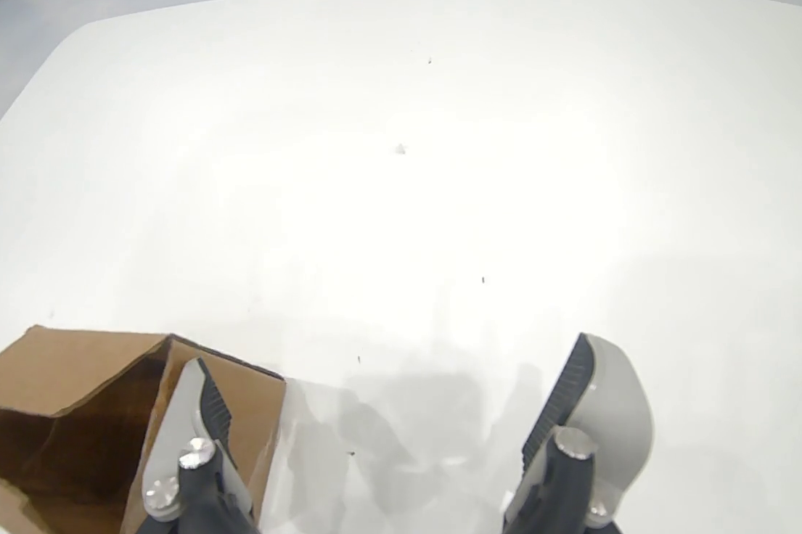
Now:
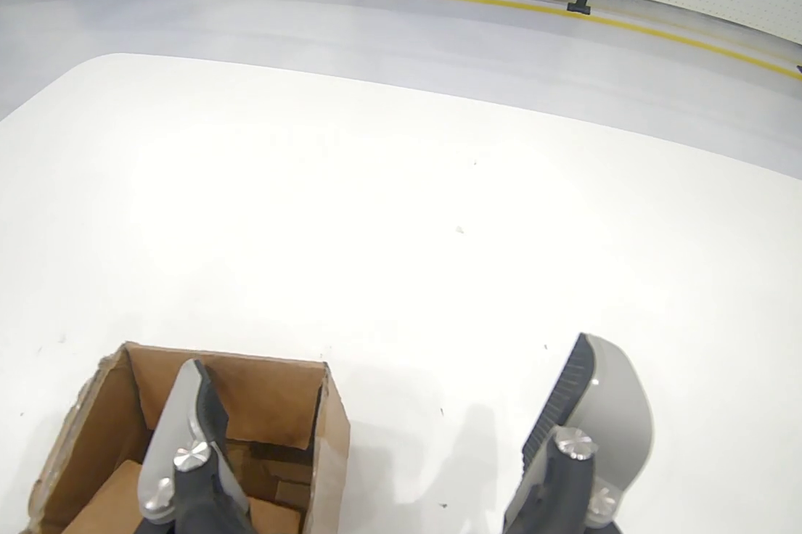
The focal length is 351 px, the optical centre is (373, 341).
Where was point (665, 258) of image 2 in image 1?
[662, 148]
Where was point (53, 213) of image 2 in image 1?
[40, 203]
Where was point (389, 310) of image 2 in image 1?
[314, 257]
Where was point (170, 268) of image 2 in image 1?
[126, 241]
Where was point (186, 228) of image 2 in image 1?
[139, 197]
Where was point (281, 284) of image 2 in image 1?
[217, 243]
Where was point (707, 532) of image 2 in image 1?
[650, 493]
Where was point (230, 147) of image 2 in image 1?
[178, 102]
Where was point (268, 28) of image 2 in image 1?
out of view
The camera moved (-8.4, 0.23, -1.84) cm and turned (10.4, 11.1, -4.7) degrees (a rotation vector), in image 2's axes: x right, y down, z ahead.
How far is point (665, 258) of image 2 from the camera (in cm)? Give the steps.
Same point in image 1: (662, 148)
Lens distortion: too large to triangulate
Depth ≈ 24.8 cm
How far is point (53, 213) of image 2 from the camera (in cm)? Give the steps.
Same point in image 1: (40, 203)
Lens distortion: too large to triangulate
Depth ≈ 27.1 cm
